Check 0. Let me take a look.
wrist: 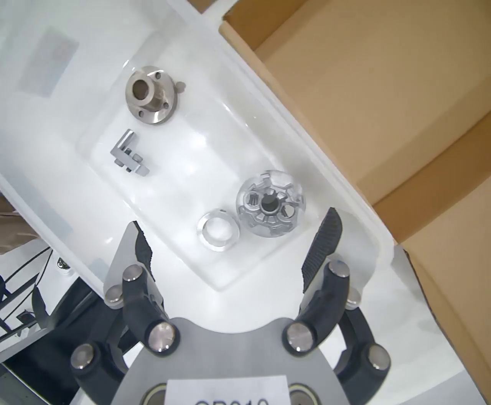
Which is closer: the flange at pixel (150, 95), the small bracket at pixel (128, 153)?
the flange
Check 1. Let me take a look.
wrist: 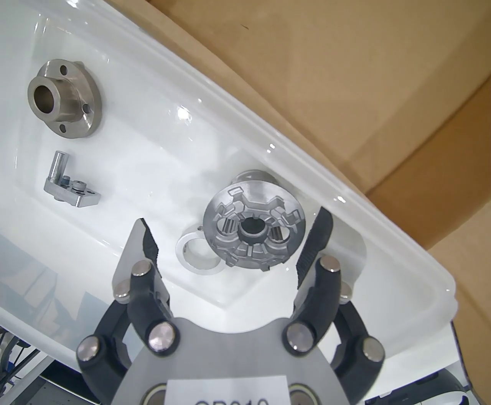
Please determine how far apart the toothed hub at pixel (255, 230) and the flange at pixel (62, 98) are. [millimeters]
168mm
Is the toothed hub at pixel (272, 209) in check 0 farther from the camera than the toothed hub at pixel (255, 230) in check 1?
yes
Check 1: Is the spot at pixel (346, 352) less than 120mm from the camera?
yes
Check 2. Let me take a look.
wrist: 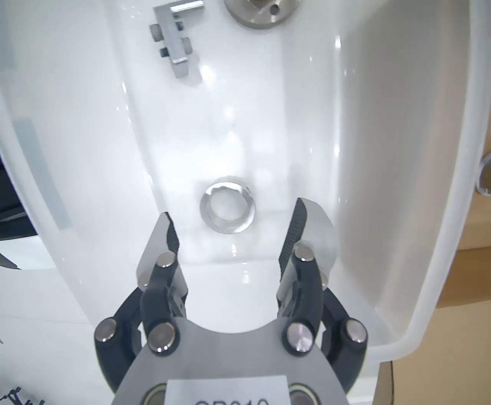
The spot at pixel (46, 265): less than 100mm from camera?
no
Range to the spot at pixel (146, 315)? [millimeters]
64mm
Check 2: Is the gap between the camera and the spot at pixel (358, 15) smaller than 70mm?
no
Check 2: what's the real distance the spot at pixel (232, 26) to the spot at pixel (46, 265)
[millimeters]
342mm
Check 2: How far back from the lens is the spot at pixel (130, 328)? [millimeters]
72mm
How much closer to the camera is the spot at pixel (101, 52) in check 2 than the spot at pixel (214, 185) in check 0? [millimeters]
79mm
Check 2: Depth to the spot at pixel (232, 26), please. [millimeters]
126mm
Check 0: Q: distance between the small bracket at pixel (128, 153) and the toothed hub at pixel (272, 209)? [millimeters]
181mm
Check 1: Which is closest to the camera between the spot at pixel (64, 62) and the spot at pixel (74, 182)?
the spot at pixel (64, 62)
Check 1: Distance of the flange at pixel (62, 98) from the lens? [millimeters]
120mm
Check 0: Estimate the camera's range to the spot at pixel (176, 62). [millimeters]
186mm
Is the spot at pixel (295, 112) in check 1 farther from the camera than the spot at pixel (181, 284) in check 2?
yes
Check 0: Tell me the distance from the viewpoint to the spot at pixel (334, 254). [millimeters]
83mm
